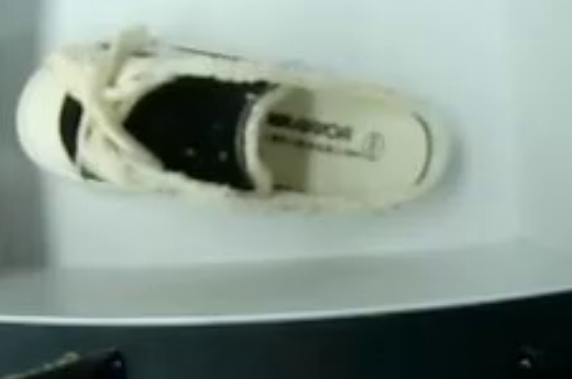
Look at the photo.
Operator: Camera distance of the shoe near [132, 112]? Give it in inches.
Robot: 10.9 inches
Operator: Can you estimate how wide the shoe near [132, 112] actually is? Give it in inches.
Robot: 2.8 inches
